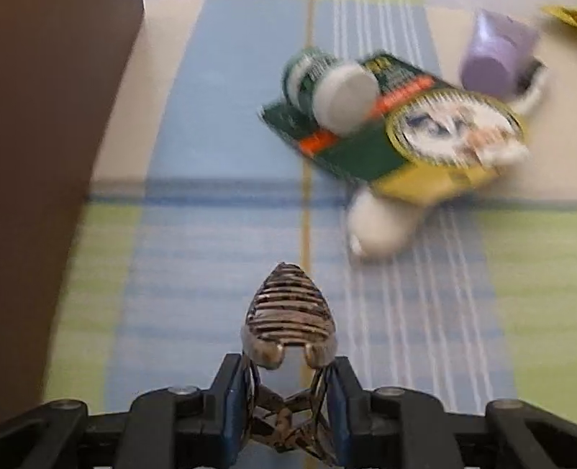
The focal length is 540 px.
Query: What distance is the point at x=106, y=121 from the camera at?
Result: 9.8 in
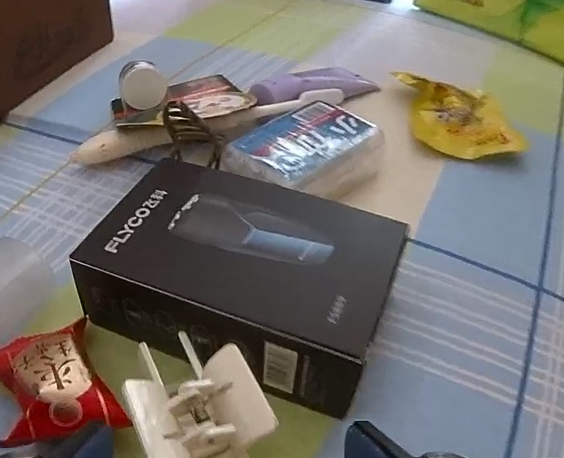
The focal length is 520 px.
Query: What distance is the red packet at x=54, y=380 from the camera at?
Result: 7.1 in
